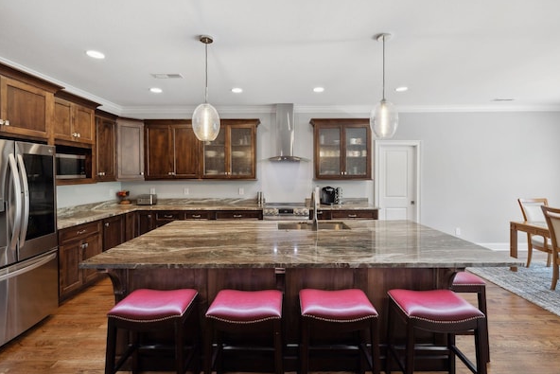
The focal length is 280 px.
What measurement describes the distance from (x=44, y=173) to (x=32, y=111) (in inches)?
24.9

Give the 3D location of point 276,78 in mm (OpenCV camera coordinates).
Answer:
(-39, -1337, 3470)

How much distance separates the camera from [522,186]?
16.3 ft

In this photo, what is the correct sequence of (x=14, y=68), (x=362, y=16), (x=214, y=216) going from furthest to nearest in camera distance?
1. (x=214, y=216)
2. (x=14, y=68)
3. (x=362, y=16)

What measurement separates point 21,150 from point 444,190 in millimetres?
5720

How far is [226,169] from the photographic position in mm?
4771

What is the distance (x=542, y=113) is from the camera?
194 inches

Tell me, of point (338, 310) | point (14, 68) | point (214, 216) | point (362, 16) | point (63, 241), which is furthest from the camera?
point (214, 216)

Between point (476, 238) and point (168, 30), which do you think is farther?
point (476, 238)

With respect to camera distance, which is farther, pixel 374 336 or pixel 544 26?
pixel 544 26

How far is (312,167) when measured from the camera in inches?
196

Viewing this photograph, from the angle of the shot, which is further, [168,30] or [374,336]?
[168,30]

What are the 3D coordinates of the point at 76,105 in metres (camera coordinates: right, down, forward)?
(-2.53, -1.01, 3.55)

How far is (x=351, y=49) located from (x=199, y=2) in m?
1.42

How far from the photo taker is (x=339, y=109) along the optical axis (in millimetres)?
4957

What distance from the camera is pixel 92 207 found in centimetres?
439

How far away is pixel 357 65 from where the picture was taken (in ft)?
10.0

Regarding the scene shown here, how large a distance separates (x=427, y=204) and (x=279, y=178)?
2658mm

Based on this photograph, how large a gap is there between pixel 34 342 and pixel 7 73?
231cm

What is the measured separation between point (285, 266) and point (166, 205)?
3711mm

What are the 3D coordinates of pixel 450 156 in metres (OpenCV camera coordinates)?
(3.03, -0.54, 4.98)

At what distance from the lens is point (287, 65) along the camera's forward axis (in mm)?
3065

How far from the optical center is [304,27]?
2273 mm
